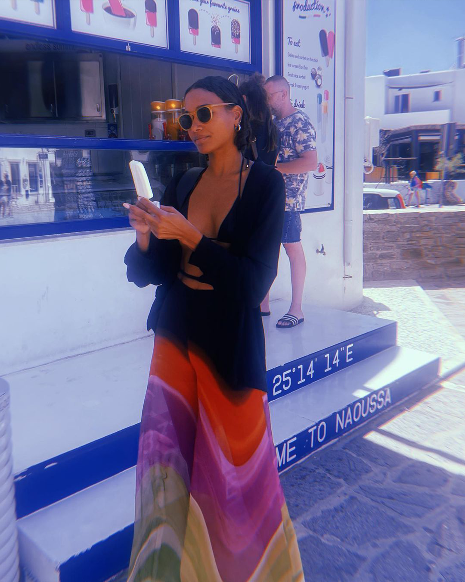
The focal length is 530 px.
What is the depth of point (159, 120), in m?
4.535
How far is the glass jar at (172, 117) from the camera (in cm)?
449.2
